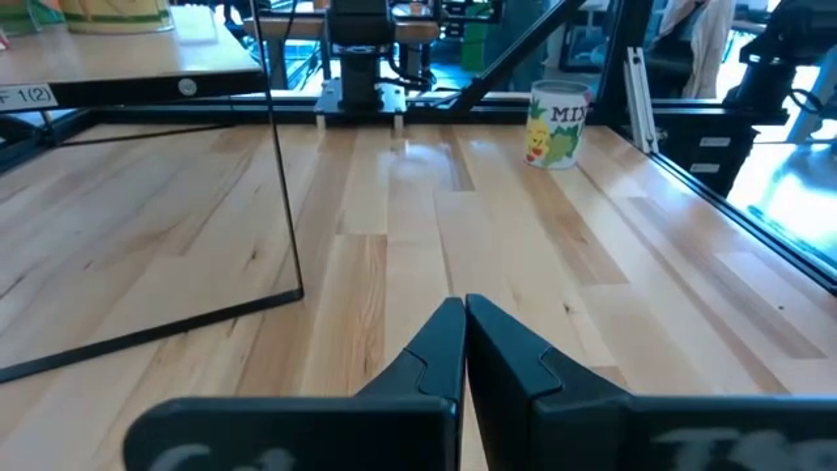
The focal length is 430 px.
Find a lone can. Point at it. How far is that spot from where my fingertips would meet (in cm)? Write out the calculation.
Where the fingertips would meet: pixel (461, 314), depth ~ 11.0 cm
Lone can: pixel (559, 124), depth ~ 44.8 cm
Ahead = object depth - fingertip depth = 44.8 - 11.0 = 33.8 cm
Right of the fingertips ~ 13.5 cm
Down from the fingertips ~ -14.1 cm
Straight-line distance = sqrt(ahead**2 + right**2 + down**2) = sqrt(33.8**2 + 13.5**2 + (-14.1)**2) = 39.0 cm
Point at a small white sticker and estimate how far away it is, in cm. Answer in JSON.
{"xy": [24, 94], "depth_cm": 17.2}
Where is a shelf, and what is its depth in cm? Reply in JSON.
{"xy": [92, 92], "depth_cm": 18.0}
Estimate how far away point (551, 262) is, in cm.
32.6
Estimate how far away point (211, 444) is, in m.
0.037
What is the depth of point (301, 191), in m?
0.416
